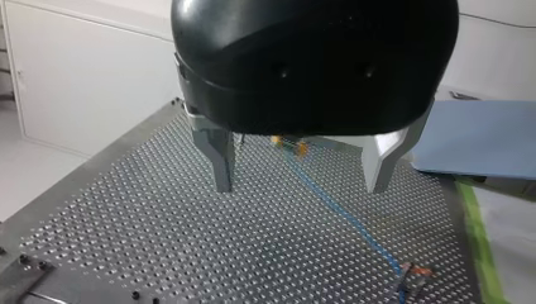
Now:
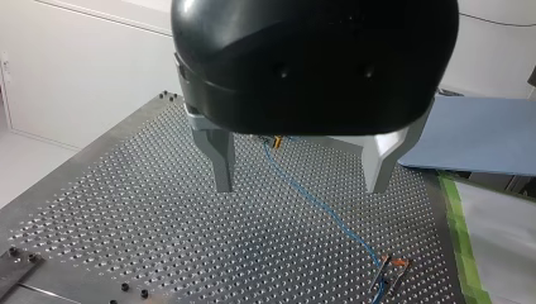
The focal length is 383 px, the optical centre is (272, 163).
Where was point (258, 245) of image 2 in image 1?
[271, 252]
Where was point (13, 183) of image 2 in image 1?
[26, 190]
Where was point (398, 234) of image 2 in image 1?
[416, 242]
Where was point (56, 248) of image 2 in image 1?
[66, 256]
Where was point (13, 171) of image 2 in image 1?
[26, 179]
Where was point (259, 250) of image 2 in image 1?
[272, 257]
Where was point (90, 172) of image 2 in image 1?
[101, 179]
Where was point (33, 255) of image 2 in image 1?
[43, 262]
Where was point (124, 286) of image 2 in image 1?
[135, 295]
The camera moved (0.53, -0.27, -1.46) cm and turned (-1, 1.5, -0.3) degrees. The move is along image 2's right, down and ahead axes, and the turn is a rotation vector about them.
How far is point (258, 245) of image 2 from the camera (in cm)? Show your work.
Match in image 1: (271, 252)
Lens distortion: small
Without the rotation = (271, 252) rotated by (1, -1.5, 0.3) degrees = (261, 245)
Parallax in x = 261 - 258 = 3 px, too small to triangulate
Depth by eye ~ 67.7 cm
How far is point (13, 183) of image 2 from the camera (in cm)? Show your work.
Match in image 1: (26, 190)
Lens distortion: small
Without the rotation = (26, 190) rotated by (1, -1.5, 0.3) degrees = (12, 182)
Parallax in x = 12 - 13 = -1 px, too small to triangulate
Depth by eye ~ 169.1 cm
